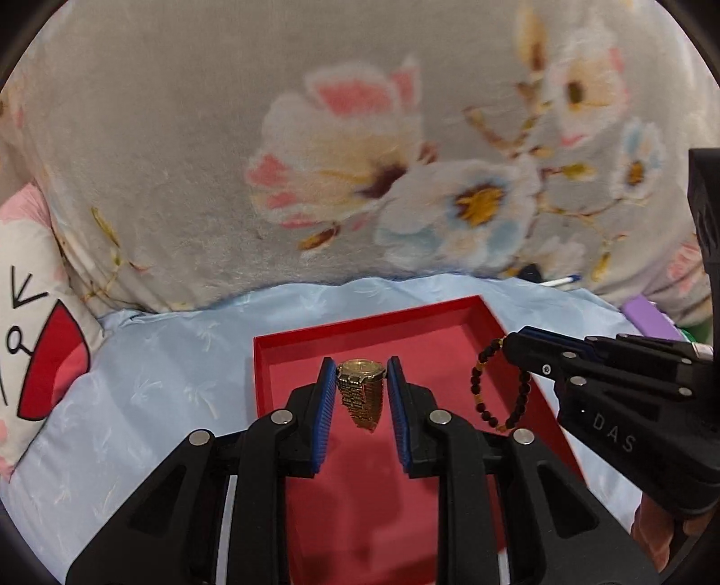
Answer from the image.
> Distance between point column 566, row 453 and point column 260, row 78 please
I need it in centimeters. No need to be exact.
Straight line: 42 centimeters.
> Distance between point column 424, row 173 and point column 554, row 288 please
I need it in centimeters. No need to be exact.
Straight line: 29 centimeters.
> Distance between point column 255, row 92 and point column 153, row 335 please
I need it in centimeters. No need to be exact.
Straight line: 33 centimeters.
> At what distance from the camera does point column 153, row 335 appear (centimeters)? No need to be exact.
I'd estimate 30 centimeters.
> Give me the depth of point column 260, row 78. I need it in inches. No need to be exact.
Point column 260, row 78 sits about 7 inches away.
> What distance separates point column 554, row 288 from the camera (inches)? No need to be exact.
Its depth is about 14 inches.
